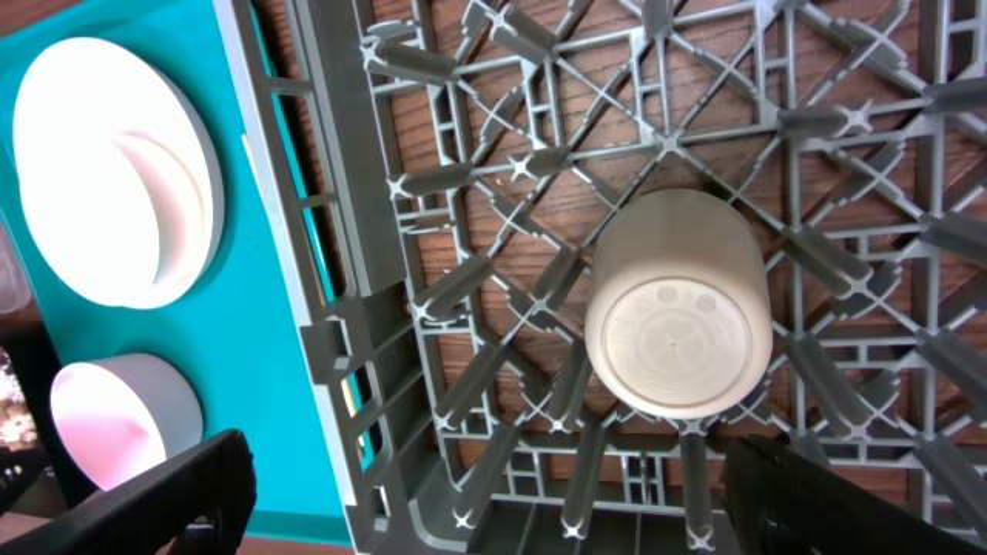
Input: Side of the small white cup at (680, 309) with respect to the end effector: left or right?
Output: right
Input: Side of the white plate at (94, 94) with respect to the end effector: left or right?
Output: left
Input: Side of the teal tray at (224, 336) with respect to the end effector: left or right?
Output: left
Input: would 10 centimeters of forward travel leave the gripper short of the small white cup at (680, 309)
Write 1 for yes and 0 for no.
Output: 0
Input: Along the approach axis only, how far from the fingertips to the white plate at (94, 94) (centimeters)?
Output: 26.3
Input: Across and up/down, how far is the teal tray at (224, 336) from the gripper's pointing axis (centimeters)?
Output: 20.4 to the left, 12.9 down
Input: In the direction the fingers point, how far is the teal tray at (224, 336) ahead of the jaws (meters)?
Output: 0.253
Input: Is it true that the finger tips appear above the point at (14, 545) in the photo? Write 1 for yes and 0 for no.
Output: 1
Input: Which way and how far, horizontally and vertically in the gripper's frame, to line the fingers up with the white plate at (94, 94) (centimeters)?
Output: 25.5 to the left, 4.5 up
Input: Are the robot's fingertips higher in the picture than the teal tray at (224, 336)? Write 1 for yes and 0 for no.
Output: 0
